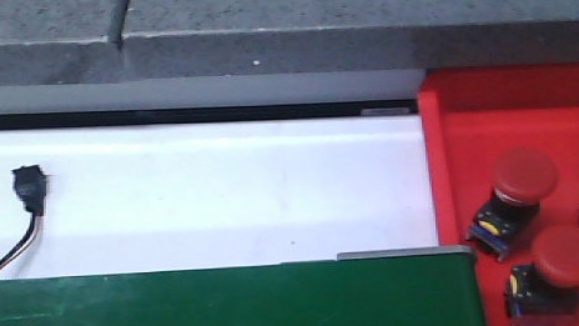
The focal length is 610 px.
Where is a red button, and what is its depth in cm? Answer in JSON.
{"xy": [568, 255], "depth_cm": 33.3}
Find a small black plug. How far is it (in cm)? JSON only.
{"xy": [30, 179], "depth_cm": 46.7}
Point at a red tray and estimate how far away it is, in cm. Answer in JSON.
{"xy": [574, 111], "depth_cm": 48.3}
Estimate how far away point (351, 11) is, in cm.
42.4
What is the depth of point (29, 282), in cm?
35.4
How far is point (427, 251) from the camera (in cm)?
34.9
